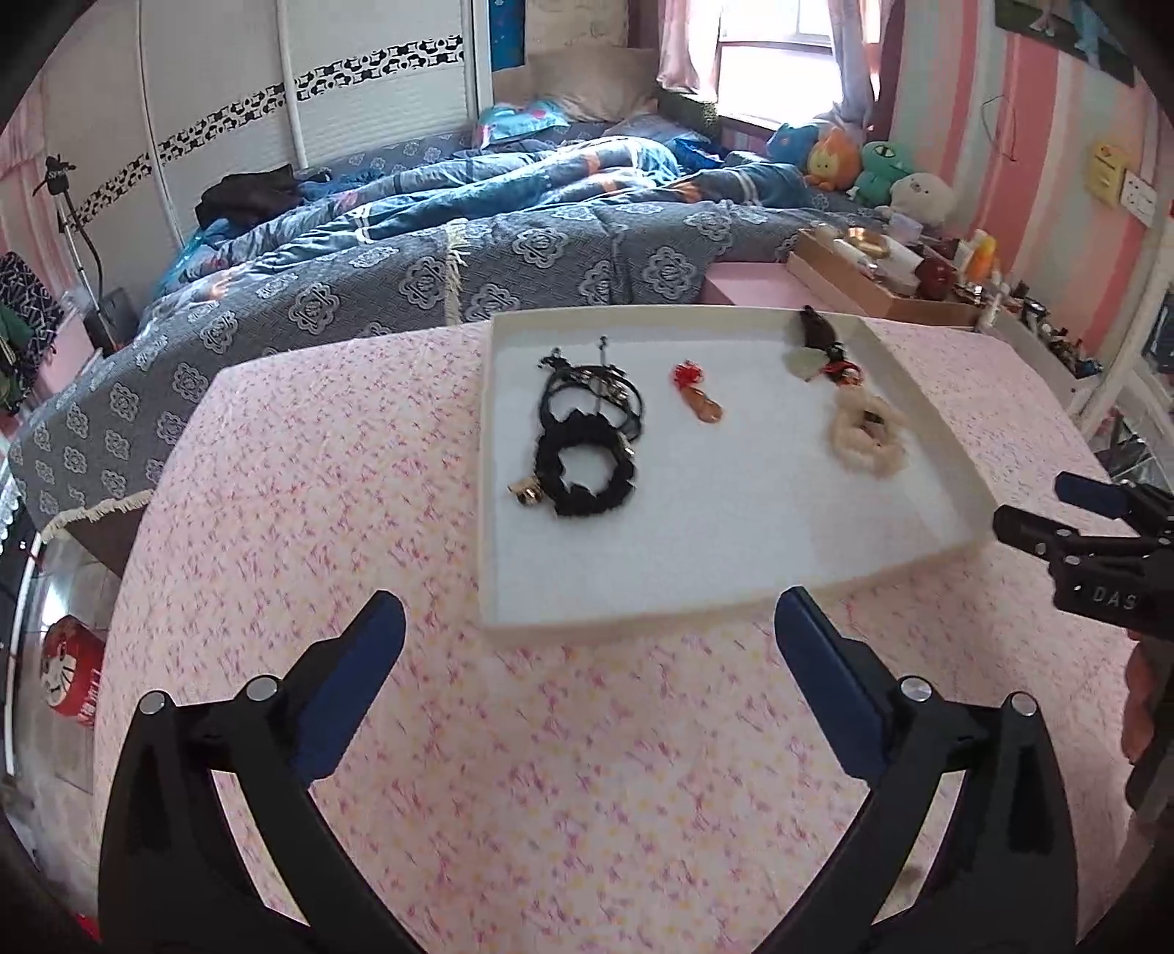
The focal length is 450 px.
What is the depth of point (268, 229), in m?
1.072
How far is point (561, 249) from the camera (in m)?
0.608
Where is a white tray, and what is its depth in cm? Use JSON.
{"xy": [743, 508], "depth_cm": 25.4}
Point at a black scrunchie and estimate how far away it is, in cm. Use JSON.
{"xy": [580, 428], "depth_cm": 26.0}
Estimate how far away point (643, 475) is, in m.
0.268
